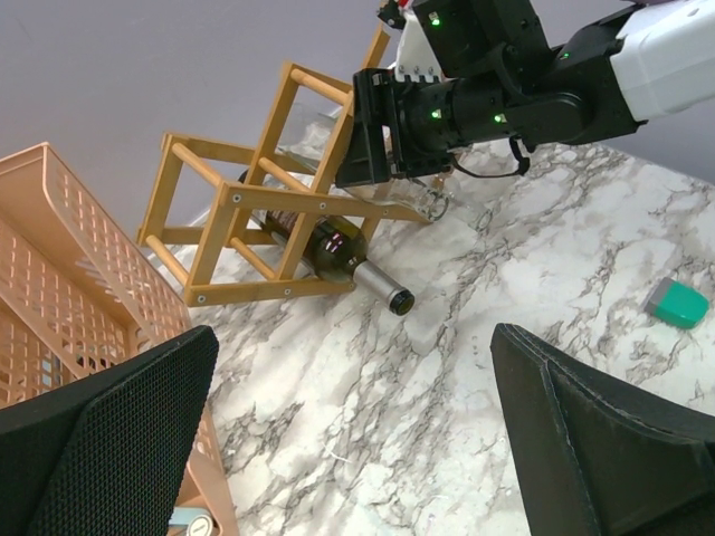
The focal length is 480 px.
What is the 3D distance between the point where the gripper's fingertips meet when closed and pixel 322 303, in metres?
0.476

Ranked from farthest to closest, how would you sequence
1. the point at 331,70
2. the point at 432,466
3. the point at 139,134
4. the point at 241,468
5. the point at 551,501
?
the point at 331,70
the point at 139,134
the point at 241,468
the point at 432,466
the point at 551,501

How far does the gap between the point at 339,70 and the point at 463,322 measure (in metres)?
0.525

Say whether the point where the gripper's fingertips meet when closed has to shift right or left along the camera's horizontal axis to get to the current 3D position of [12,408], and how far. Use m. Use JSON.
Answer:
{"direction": "left", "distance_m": 0.059}

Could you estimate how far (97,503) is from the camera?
8.6 cm

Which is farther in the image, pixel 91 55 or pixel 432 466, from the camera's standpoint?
pixel 91 55

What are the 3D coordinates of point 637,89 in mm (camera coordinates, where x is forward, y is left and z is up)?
(288, -171, 109)

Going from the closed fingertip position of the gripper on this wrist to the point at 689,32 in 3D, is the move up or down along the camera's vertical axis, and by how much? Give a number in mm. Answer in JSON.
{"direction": "up", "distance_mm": 148}

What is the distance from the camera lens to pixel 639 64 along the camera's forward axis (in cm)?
27.8

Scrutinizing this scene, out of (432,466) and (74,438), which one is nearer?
(74,438)

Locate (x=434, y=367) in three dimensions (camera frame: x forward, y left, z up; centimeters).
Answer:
(53.9, -8.6, -11.2)

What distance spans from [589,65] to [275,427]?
450mm

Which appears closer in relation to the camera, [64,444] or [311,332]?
[64,444]

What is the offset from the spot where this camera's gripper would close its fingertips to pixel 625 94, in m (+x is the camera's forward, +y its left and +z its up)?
(0.146, -0.169, 0.129)

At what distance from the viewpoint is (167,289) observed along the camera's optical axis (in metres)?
0.610

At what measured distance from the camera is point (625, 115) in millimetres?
304

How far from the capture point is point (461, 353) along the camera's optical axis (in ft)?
1.782

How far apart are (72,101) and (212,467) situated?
447 millimetres

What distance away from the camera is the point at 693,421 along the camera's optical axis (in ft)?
0.238

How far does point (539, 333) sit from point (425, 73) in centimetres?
30.6

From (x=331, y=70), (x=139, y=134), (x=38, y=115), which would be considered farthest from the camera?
(x=331, y=70)

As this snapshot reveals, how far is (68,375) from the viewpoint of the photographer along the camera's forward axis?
2.028 ft

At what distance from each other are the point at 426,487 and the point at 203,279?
29.5 centimetres

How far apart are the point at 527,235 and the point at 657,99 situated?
1.137 feet

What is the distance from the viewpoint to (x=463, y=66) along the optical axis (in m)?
0.352

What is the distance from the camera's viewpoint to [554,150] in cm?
70.8

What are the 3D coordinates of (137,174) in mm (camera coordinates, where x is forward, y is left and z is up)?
(679, 302, 128)
